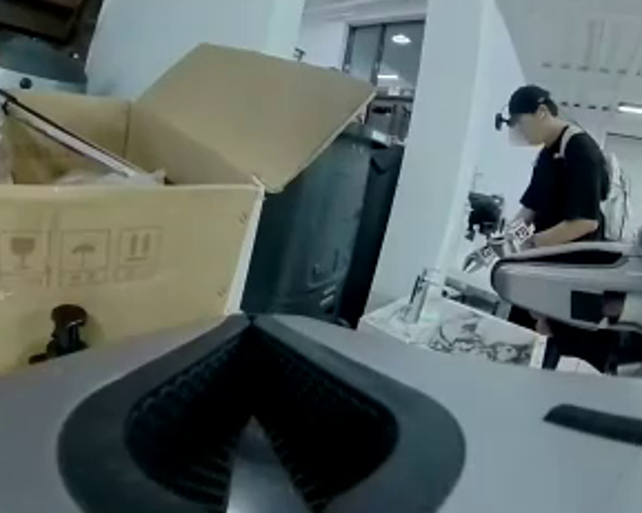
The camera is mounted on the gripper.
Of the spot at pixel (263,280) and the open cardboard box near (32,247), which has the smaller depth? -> The open cardboard box near (32,247)
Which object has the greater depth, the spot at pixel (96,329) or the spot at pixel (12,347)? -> The spot at pixel (96,329)
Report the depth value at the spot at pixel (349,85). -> Approximately 51.9 cm
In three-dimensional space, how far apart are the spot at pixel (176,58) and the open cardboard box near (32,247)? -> Approximately 86.9 cm
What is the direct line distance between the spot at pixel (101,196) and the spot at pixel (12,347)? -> Approximately 21.1 cm
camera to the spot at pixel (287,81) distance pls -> Approximately 55.9 cm
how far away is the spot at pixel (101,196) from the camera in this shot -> Approximately 28.4 cm
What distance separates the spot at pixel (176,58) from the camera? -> Approximately 85.3 cm
